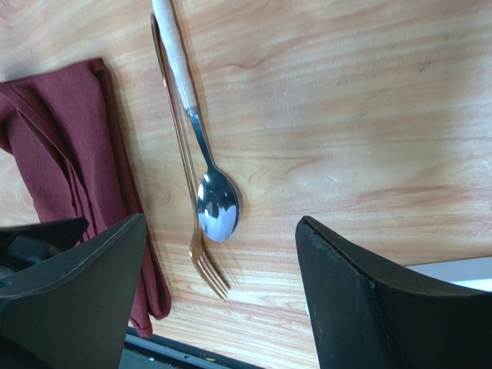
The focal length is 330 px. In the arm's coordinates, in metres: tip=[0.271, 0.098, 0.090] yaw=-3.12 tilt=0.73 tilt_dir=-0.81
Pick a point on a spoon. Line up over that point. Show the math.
Spoon: at (218, 199)
Where the gripper would land: (283, 171)
Offset right in the picture ≈ -0.043 m
Offset up in the picture ≈ -0.025 m
Picture right, in the arm's axes = (cos(yaw), sin(yaw)) = (cos(-3.12), sin(-3.12)) = (-1.000, -0.022)
Picture up, in the arm's axes = (-sin(yaw), cos(yaw)) = (0.022, -1.000)
Move = offset right * picture right + offset up * picture up = -0.043 * (-1.000, -0.022) + (-0.025) * (0.022, -1.000) = (0.042, 0.026) m
New position = tip + move = (0.271, 0.098) + (0.042, 0.026) = (0.313, 0.124) m
Length of the move = sqrt(0.042^2 + 0.026^2) = 0.049 m
Lined up before moving (within 0.02 m)? 0.049 >= 0.02, so no
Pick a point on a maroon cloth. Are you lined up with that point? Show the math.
Maroon cloth: at (54, 126)
Where the gripper would land: (283, 171)
Offset right in the picture ≈ -0.213 m
Offset up in the picture ≈ 0.013 m
Picture right, in the arm's axes = (cos(yaw), sin(yaw)) = (cos(-3.12), sin(-3.12)) = (-1.000, -0.022)
Picture up, in the arm's axes = (-sin(yaw), cos(yaw)) = (0.022, -1.000)
Move = offset right * picture right + offset up * picture up = -0.213 * (-1.000, -0.022) + 0.013 * (0.022, -1.000) = (0.213, -0.008) m
New position = tip + move = (0.271, 0.098) + (0.213, -0.008) = (0.484, 0.090) m
Length of the move = sqrt(0.213^2 + (-0.008)^2) = 0.213 m
Lined up (within 0.02 m)? 0.213 >= 0.02, so no
